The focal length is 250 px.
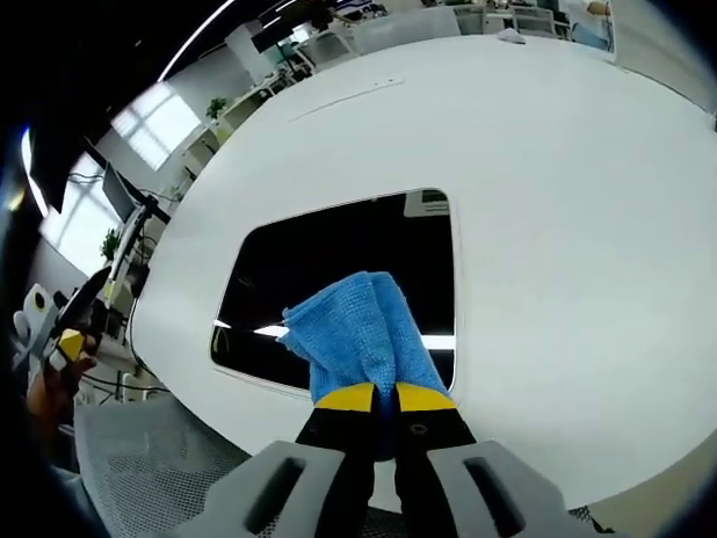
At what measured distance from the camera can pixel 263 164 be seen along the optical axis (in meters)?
0.39

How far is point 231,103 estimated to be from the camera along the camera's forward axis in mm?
3111

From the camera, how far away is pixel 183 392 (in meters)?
0.21

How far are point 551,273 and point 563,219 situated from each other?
0.05 metres

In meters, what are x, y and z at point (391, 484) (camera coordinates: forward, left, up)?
(0.102, -0.017, -0.129)

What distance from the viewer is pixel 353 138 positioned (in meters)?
0.30

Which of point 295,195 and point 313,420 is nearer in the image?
point 313,420

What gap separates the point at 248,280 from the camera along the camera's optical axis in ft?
0.77

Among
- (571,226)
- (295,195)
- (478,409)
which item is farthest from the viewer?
(295,195)

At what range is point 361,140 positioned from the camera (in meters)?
0.29

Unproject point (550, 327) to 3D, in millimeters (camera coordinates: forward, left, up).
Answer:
(109, -113, -34)

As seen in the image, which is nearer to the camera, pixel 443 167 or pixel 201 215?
pixel 443 167

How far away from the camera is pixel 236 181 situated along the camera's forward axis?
0.41m

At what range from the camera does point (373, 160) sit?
25.1 centimetres

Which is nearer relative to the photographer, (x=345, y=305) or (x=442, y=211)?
(x=345, y=305)

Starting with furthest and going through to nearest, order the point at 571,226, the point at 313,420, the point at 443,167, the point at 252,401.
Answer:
the point at 443,167, the point at 252,401, the point at 571,226, the point at 313,420

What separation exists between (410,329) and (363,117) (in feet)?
1.10

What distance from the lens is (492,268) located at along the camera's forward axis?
0.14 metres

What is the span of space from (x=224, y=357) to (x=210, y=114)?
4.78m

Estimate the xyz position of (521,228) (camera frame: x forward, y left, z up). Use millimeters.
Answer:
(145, -116, 30)

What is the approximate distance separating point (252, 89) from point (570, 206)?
4416mm

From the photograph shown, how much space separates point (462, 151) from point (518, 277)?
0.14 m

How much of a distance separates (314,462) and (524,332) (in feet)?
0.42
